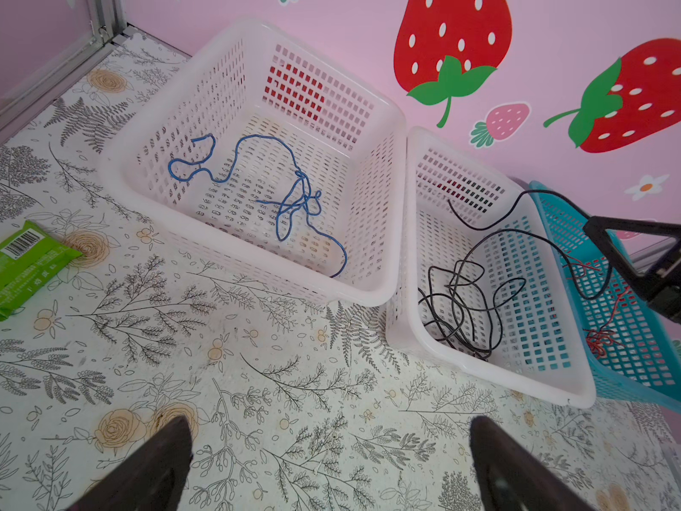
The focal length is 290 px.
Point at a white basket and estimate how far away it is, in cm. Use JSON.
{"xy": [255, 84], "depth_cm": 43.7}
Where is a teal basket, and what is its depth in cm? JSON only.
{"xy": [638, 371], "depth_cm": 48.8}
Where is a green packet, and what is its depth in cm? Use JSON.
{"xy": [25, 261], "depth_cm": 24.0}
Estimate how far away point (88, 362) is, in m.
0.241
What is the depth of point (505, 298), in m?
0.459
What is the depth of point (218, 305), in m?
0.305
